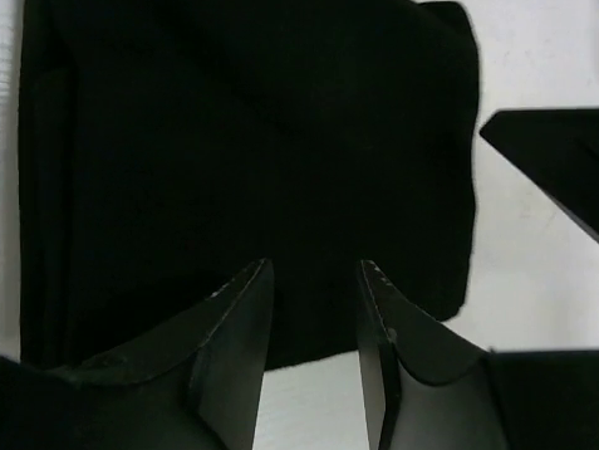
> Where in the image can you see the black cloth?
(248, 135)
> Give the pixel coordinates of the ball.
I can't answer that: there isn't a ball in the photo.
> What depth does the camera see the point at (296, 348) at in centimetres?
It's about 20.7 centimeters away.
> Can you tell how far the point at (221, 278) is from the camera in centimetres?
Estimated at 17.9 centimeters.
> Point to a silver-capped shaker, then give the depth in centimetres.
I can't see the silver-capped shaker here.
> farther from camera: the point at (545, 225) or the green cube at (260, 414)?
There isn't a green cube in this view.
